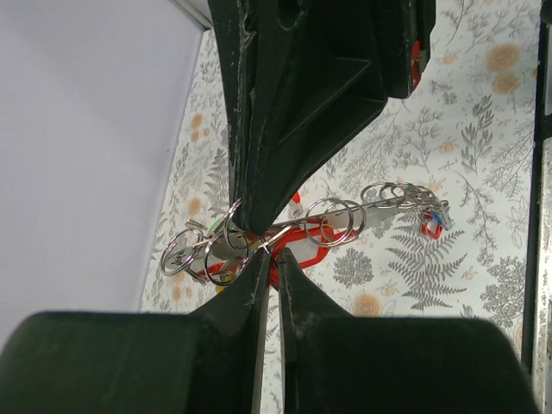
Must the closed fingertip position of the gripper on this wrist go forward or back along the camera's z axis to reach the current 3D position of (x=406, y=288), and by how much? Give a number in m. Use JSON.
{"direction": "forward", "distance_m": 0.299}

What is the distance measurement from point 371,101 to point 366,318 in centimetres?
12.5

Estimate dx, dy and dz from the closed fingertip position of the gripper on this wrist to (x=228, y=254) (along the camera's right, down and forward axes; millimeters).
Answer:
(-19, 0, 1)

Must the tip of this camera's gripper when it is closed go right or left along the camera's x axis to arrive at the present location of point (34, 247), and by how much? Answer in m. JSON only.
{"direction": "left", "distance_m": 0.444}

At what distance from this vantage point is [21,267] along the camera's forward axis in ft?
1.956

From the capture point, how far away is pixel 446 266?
1.401 feet

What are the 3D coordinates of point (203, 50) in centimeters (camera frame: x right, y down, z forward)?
(-19.2, -41.3, 85.3)

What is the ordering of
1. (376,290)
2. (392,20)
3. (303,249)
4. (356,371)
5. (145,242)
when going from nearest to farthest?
1. (356,371)
2. (392,20)
3. (303,249)
4. (376,290)
5. (145,242)

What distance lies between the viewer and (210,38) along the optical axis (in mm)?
850

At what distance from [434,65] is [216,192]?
0.450m

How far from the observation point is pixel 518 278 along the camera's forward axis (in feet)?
1.253

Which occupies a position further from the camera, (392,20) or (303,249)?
(303,249)

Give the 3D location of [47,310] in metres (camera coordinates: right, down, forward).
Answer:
(-0.439, 0.187, 0.632)

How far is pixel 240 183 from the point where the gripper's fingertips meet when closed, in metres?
0.038

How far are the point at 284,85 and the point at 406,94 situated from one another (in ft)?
0.197

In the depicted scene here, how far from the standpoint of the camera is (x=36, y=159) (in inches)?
23.84

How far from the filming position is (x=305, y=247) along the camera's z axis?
6.28 inches

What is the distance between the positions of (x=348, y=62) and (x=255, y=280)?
8.7 centimetres

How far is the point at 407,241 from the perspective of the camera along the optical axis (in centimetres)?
46.1

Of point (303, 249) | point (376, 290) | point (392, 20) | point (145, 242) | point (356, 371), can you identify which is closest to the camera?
point (356, 371)

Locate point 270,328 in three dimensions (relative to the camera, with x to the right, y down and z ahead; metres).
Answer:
(-0.013, 0.192, 0.551)

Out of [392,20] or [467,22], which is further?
[467,22]

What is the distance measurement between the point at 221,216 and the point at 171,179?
0.208m

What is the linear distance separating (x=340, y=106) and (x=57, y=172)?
667 mm

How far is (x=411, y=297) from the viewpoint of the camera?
44.1cm

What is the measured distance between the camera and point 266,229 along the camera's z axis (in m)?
0.137

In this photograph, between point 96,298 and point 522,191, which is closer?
point 522,191
